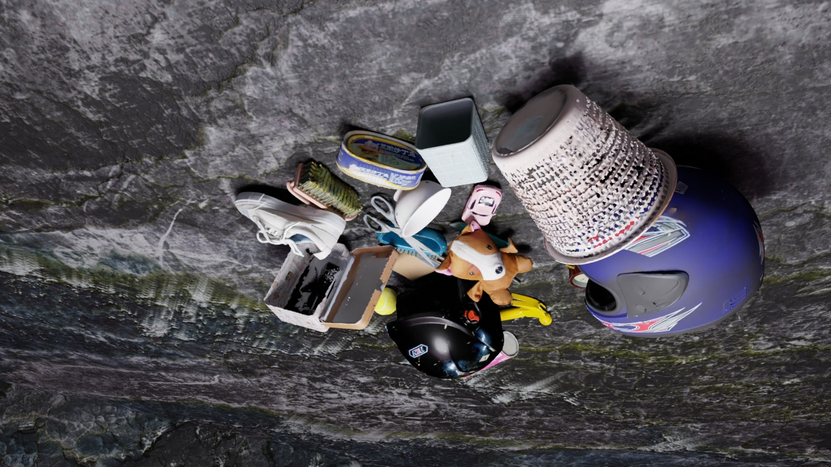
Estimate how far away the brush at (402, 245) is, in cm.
118.5
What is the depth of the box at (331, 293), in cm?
120.6
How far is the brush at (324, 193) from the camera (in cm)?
110.2
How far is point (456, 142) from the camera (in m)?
0.890
